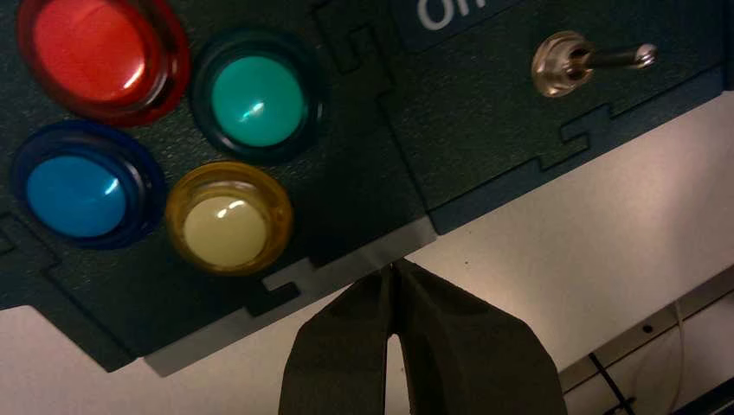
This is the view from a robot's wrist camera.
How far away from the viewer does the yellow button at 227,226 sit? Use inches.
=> Approx. 3.8 in.
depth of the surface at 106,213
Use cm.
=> Approx. 9.1 cm.
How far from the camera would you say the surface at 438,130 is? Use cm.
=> Approx. 10.7 cm.
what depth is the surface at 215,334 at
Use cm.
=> Approx. 11.9 cm.
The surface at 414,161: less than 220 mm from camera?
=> Yep.
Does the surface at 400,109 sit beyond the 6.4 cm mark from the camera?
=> Yep.
